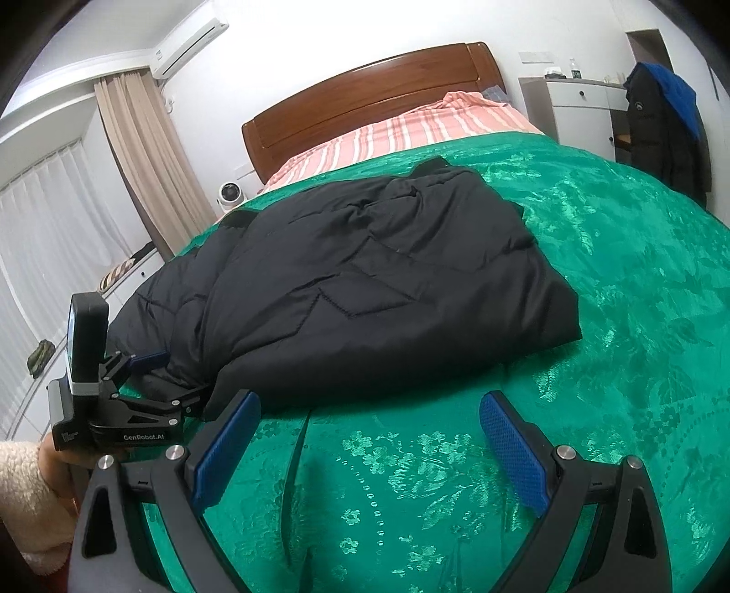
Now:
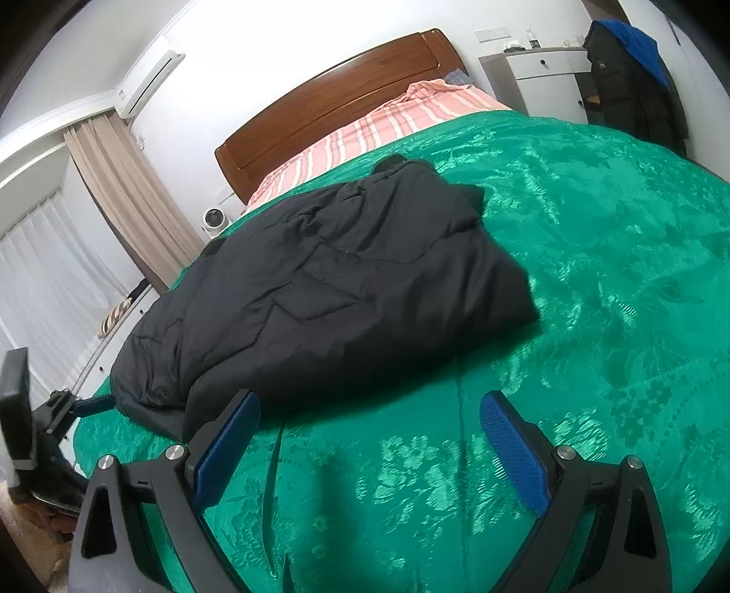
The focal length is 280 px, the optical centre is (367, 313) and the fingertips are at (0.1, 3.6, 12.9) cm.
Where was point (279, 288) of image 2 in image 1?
[326, 279]
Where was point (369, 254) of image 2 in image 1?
[424, 257]
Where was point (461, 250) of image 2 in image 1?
[520, 267]
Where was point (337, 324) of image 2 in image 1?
[392, 322]
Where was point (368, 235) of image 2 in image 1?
[422, 237]
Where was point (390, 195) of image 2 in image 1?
[448, 202]
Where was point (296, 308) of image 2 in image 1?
[345, 301]
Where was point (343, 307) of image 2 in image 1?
[398, 306]
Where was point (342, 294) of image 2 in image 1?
[396, 293]
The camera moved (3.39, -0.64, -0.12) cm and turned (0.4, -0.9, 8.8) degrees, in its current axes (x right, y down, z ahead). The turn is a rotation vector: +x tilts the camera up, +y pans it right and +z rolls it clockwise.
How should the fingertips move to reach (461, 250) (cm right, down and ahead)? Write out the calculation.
In image 1: (520, 267)
Lens distortion: too large to triangulate
Depth by eye ≈ 13.6 cm
Right of the camera ≈ 4.8 cm
Down from the camera ≈ -3.3 cm
Offset = (right, down, depth) − fingertips = (4.8, -3.3, 13.6) − (0.1, 3.6, 12.9) = (4.7, -6.9, 0.7) cm
Between the fingers? no
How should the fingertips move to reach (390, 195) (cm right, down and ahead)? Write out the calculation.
In image 1: (448, 202)
Lens distortion: too large to triangulate
Depth by eye ≈ 18.9 cm
Right of the camera ≈ 1.7 cm
Down from the camera ≈ -8.5 cm
Offset = (right, down, depth) − fingertips = (1.7, -8.5, 18.9) − (0.1, 3.6, 12.9) = (1.6, -12.1, 6.0) cm
Between the fingers? no
